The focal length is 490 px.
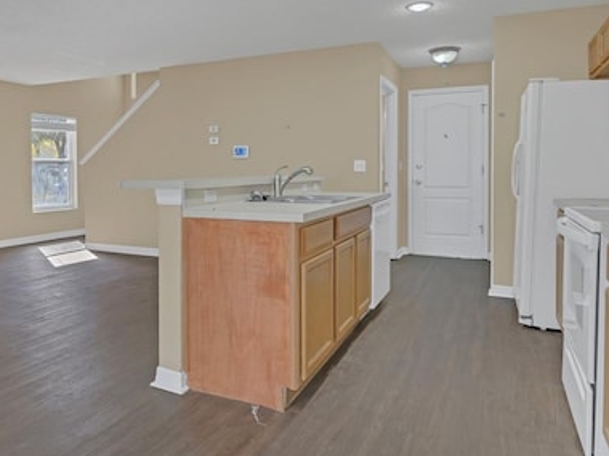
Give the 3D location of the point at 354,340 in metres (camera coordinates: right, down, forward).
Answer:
(0.32, 0.72, 3.27)

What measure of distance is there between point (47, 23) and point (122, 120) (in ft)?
7.10

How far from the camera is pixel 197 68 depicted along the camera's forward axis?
229 inches

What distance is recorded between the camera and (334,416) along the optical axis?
2.27m

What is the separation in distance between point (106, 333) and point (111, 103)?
19.1 ft

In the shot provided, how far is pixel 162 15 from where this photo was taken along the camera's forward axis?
3944mm

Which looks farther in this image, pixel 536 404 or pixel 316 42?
pixel 316 42

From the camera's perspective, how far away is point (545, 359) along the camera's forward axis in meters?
3.00

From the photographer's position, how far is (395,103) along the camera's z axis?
6056 mm

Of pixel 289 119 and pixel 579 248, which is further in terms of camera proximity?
pixel 289 119

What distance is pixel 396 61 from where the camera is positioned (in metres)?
5.87

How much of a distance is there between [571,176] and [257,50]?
11.0ft

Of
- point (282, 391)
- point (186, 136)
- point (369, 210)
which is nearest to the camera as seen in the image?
point (282, 391)

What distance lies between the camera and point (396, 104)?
20.0ft

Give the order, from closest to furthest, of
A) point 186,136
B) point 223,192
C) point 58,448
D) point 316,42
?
point 58,448 → point 223,192 → point 316,42 → point 186,136

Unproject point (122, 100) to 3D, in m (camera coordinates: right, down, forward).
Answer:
(-3.11, -2.19, 8.00)

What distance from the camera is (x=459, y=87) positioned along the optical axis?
19.8ft

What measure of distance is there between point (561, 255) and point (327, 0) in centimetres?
244

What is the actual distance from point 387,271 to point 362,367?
1.32m

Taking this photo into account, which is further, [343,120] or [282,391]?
[343,120]

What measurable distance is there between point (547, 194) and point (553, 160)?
0.22 m

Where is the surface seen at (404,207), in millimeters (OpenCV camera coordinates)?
(1238, -275, 6270)

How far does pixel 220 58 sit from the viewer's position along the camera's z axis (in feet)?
18.2
